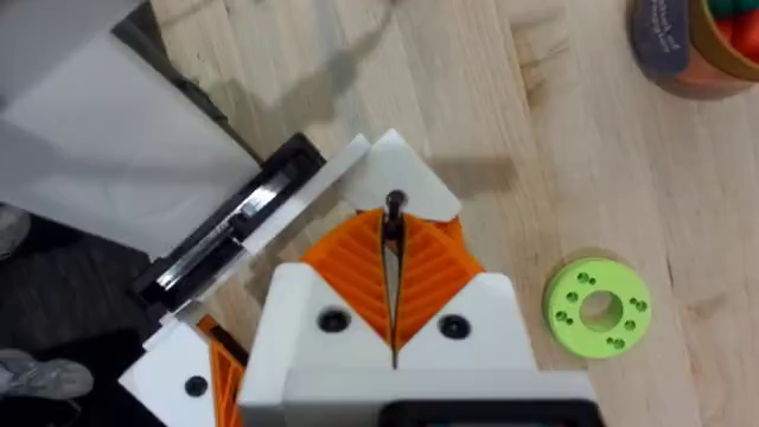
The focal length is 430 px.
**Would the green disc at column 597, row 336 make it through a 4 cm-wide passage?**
no

